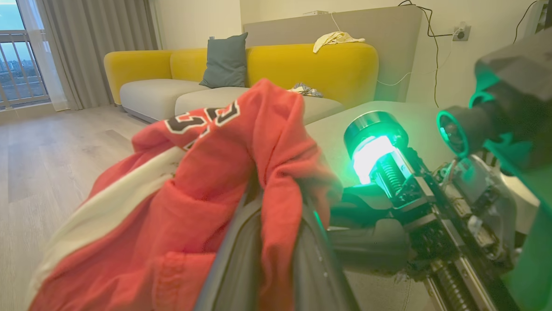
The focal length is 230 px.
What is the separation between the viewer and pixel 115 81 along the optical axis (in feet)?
8.230

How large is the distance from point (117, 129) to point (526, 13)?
120.87 inches

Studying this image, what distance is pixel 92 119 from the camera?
7.953 ft

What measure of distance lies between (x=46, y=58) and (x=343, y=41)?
3537mm

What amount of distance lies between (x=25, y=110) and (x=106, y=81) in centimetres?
94.8

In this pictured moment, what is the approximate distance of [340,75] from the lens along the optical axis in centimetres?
140.2

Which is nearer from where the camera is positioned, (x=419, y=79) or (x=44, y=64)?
(x=419, y=79)

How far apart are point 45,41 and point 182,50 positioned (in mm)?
1763

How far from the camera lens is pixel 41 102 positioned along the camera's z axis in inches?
109.20

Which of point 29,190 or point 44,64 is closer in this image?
point 29,190

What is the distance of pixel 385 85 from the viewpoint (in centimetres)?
155.1

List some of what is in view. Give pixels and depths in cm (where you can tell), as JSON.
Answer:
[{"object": "yellow sofa", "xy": [311, 66], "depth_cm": 151.7}, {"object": "cloth", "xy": [194, 188]}]

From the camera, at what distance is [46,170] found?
4.502ft

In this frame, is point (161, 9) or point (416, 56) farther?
point (161, 9)

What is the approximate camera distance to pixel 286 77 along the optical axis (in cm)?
165.5

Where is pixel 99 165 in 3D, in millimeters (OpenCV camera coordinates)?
(-1098, 61, 1423)

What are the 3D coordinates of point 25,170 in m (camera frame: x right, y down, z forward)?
(-1.556, 0.095, 1.379)

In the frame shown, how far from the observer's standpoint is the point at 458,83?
1.439m
